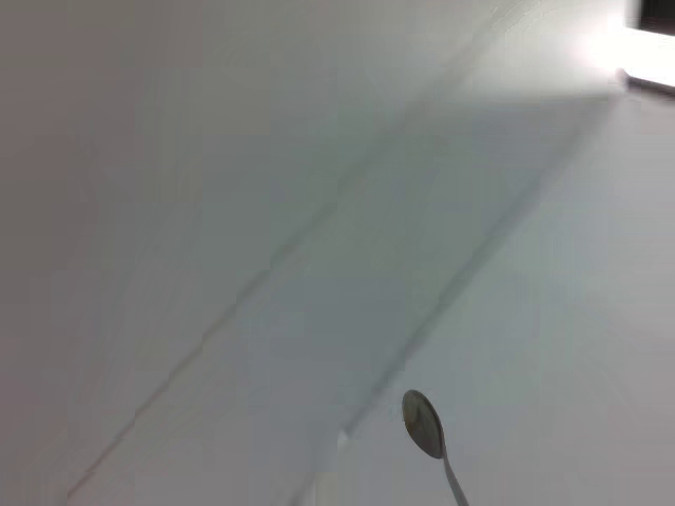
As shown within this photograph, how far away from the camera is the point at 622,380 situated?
2.696 ft

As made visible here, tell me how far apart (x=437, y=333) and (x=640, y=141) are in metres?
0.45

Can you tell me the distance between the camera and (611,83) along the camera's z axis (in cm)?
105.8

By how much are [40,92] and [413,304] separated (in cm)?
58.9

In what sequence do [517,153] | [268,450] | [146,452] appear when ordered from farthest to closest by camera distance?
[517,153] → [268,450] → [146,452]

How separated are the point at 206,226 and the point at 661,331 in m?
0.63

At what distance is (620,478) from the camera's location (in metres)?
0.77

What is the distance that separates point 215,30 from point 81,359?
0.848 ft

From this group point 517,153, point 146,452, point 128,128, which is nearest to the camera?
point 128,128

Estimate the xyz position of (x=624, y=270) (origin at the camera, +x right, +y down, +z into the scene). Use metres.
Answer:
(0.409, 0.020, 0.901)

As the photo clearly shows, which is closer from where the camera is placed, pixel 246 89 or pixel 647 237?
pixel 246 89

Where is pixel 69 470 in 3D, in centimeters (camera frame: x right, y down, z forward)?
(-20.6, 17.0, 51.3)

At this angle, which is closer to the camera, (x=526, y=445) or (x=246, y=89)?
(x=246, y=89)

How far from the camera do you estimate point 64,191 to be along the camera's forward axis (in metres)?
0.41

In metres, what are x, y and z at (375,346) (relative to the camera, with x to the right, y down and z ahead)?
(0.060, 0.119, 0.842)

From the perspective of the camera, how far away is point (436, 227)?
2.684 feet

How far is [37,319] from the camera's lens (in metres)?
0.44

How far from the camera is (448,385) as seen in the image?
0.89m

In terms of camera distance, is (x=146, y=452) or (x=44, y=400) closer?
(x=44, y=400)

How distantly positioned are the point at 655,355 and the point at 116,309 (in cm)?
67.4

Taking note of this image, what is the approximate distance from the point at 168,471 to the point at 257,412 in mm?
116

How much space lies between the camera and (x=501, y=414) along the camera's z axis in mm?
849

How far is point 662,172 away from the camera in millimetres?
970
